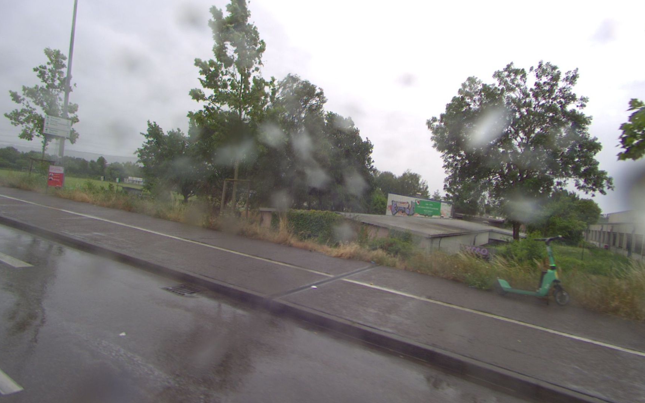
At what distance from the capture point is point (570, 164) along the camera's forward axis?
2823 centimetres

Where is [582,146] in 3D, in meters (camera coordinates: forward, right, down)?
(27.17, 18.99, -3.85)

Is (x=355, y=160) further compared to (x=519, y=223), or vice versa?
(x=355, y=160)

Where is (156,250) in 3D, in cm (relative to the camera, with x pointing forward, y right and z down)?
(757, -337, 96)

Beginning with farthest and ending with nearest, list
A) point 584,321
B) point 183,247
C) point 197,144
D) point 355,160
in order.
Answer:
point 355,160
point 197,144
point 183,247
point 584,321

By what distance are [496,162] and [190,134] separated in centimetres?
4151

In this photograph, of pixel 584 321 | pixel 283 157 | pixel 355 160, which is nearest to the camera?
pixel 584 321

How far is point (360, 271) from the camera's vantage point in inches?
303

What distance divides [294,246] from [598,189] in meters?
31.1

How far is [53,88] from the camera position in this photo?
2018 cm

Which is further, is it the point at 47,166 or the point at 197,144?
the point at 197,144

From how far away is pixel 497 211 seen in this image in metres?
30.8

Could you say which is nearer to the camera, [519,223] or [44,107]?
[44,107]

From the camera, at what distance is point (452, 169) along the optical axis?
31.3 meters

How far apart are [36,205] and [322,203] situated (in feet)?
132

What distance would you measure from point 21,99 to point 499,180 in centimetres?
3450

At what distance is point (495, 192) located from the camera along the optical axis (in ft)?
115

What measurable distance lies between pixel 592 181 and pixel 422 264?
2973 cm

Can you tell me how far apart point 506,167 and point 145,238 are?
2804 cm

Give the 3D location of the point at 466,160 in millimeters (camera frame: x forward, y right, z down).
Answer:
(31450, 12178, -3304)

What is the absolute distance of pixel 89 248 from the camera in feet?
24.4

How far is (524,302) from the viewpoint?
6671 millimetres

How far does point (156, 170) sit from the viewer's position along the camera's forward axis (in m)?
56.3
